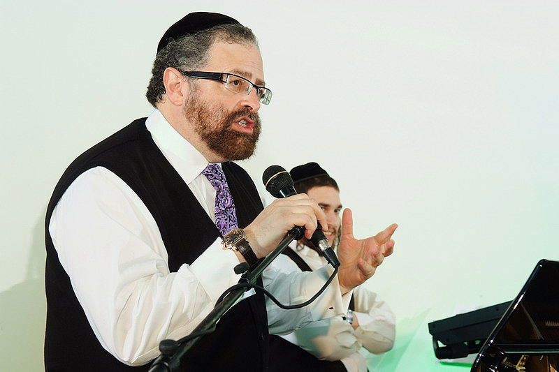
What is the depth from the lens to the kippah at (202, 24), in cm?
184.0
